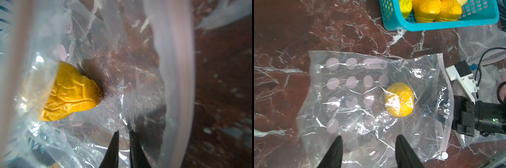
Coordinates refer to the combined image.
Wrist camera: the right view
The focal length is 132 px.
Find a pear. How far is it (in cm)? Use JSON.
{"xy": [399, 100], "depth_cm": 27.2}
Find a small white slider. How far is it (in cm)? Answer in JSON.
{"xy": [444, 156], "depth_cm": 30.0}
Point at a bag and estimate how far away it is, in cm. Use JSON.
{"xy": [351, 91], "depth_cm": 28.9}
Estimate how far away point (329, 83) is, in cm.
27.3
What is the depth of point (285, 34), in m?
0.252
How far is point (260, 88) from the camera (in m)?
0.228
